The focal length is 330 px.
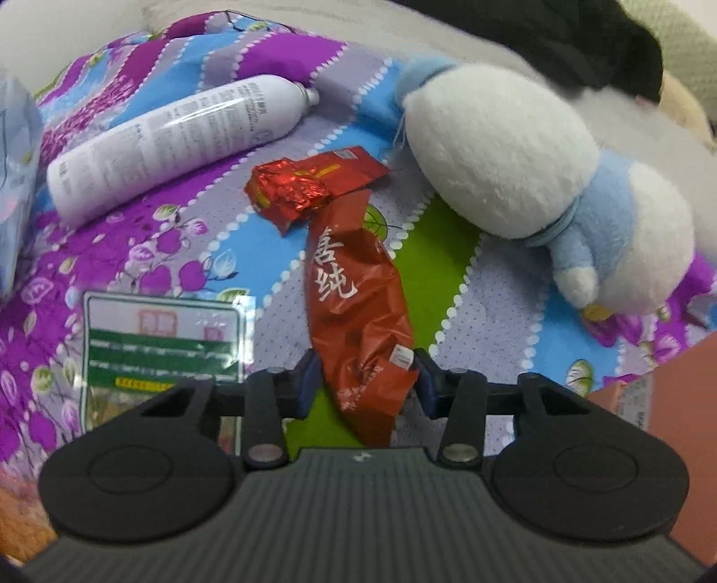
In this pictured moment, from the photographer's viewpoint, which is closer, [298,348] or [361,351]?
[361,351]

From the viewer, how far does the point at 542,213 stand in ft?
0.547

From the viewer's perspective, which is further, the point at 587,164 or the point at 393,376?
the point at 587,164

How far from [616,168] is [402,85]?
0.176m

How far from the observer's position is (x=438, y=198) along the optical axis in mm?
228

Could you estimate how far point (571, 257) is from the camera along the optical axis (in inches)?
6.70

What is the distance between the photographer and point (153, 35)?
0.303m

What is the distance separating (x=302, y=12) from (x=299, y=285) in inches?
13.60

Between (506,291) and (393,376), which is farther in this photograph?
(506,291)

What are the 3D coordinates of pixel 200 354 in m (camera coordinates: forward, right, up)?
(0.150, -0.082, -0.039)

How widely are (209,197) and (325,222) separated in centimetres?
9.1

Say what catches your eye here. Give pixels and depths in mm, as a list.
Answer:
- crumpled shiny red foil wrapper (296, 189): 197 mm

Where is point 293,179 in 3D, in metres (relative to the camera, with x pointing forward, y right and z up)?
(0.202, -0.045, 0.062)

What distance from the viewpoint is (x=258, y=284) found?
0.178 metres

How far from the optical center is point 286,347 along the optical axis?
6.42 inches

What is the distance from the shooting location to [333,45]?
0.257 meters

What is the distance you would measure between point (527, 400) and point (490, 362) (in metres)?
0.106

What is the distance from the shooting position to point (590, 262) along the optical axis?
0.164 meters
